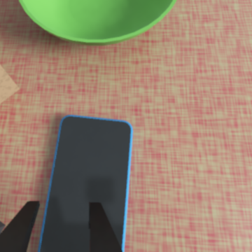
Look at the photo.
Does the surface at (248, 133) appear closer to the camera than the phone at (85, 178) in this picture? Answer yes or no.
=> no
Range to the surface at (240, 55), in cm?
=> 24.0 cm
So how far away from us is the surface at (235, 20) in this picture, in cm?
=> 25.2 cm
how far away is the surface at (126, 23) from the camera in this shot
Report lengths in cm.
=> 23.2 cm
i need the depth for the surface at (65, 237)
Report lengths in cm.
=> 16.3 cm
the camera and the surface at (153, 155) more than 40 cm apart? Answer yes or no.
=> no
